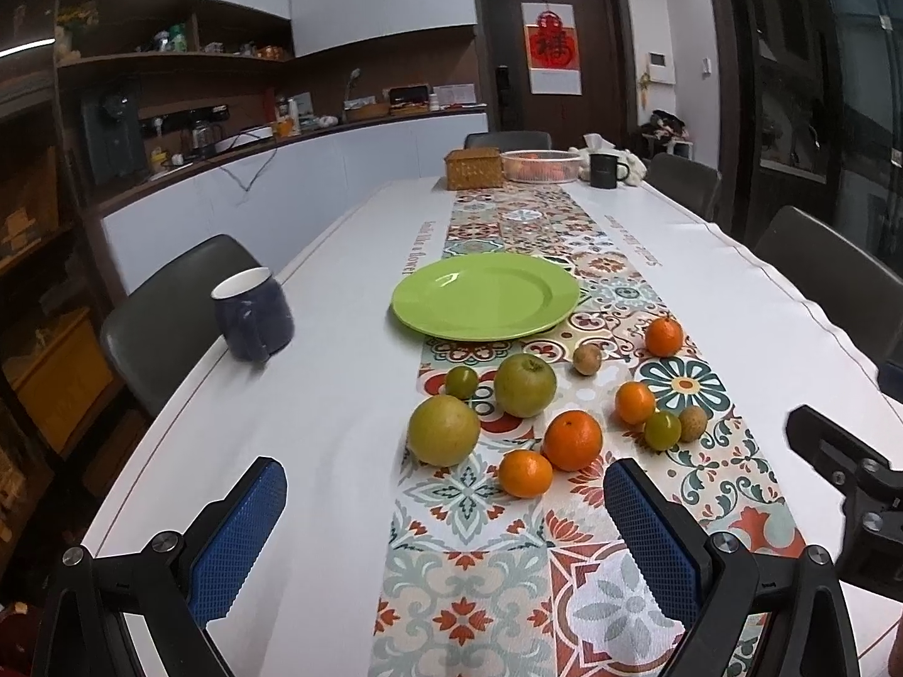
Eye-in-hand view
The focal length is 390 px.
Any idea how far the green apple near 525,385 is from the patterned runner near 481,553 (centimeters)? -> 12.3cm
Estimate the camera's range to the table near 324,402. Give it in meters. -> 0.343m
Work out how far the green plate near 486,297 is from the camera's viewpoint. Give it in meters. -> 0.463m
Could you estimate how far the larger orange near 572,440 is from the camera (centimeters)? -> 23.9cm
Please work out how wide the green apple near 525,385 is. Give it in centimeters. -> 4.8cm
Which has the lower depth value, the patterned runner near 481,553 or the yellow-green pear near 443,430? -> The patterned runner
